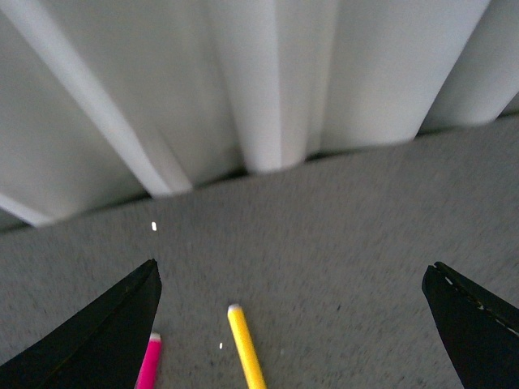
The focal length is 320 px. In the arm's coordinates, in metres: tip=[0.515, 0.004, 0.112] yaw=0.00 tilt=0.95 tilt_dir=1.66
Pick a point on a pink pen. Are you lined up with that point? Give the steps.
Pink pen: at (150, 364)
Spot straight below the gripper: (294, 319)
Gap right in the image ≈ -0.131 m
Gap up in the image ≈ -0.040 m
Image right, in the arm's axes = (cos(yaw), sin(yaw)) = (cos(0.00), sin(0.00)) = (1.000, 0.000)
Image up, in the arm's axes = (-sin(yaw), cos(yaw)) = (0.000, 1.000)
Move = gap right × image right + gap up × image up = -0.131 × (1.000, 0.000) + (-0.040) × (0.000, 1.000) = (-0.131, -0.040) m
Goal = tip + move = (0.515, 0.004) + (-0.131, -0.040) = (0.384, -0.036) m
Length of the move = √((-0.131)² + (-0.040)²) = 0.137 m
Lined up (within 0.02 m)? 0.137 ≥ 0.02, so no
